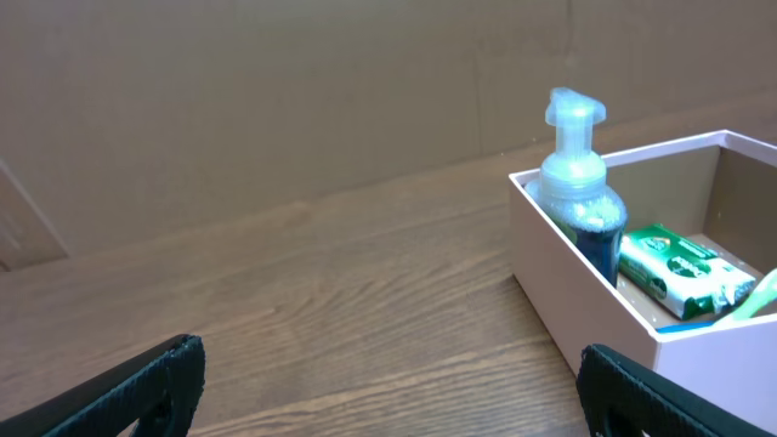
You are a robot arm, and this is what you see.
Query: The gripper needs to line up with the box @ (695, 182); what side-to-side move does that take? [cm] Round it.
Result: 27 to the right
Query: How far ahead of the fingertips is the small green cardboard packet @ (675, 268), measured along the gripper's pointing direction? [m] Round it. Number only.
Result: 0.18
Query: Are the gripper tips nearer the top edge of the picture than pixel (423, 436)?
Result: yes
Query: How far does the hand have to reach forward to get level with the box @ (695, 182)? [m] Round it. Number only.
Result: 0.25
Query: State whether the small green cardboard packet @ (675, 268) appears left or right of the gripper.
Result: right
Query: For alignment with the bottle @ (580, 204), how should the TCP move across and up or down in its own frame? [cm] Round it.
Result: 13 to the right / 3 down
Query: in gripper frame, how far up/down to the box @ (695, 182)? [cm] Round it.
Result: 5 down
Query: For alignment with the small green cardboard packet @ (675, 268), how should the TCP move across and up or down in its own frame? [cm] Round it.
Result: 22 to the right / 9 down
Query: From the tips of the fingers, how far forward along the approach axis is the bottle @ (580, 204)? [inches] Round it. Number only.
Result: 7
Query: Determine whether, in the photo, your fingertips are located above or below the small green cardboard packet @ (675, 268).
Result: below
